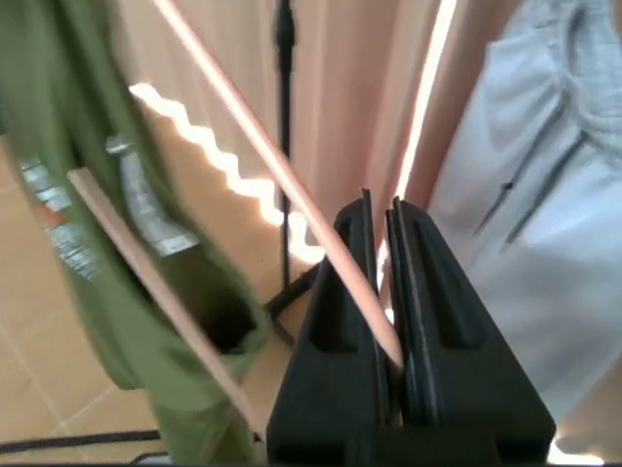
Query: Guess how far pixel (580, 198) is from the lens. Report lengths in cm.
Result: Approx. 31.8 centimeters
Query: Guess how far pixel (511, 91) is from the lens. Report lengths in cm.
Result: Approx. 47.3 centimeters
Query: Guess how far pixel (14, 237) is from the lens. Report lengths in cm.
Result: Approx. 137.2 centimeters
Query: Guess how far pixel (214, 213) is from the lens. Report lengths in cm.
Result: Approx. 145.1 centimeters
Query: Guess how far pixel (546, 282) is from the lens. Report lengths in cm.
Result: Approx. 35.1 centimeters
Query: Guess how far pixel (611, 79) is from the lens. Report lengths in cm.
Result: Approx. 36.4 centimeters
